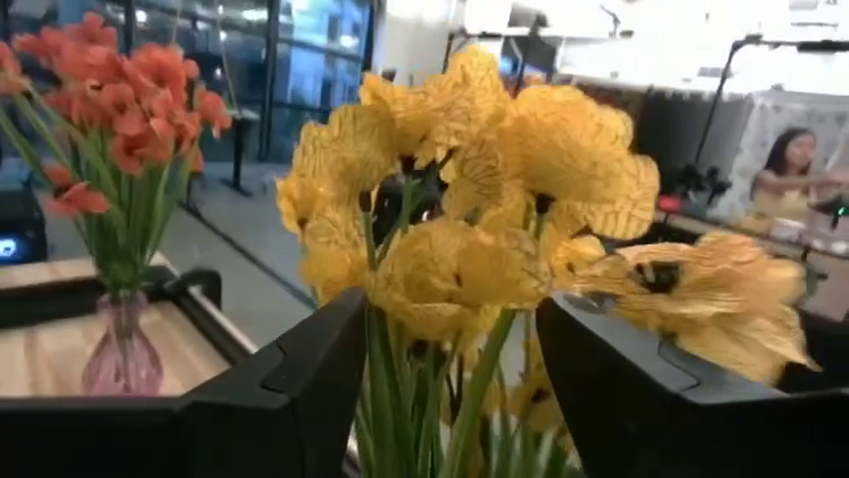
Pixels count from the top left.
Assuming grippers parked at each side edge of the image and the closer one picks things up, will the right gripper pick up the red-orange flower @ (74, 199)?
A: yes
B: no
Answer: B
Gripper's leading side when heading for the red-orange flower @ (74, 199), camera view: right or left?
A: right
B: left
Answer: B
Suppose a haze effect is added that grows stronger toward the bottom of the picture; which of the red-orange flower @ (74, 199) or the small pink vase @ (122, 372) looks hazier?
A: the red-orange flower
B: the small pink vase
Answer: B
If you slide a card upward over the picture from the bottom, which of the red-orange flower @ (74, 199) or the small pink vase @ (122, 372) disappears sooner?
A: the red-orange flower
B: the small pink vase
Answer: B
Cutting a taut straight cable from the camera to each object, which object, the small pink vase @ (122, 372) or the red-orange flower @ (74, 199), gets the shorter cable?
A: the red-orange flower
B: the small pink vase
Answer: A
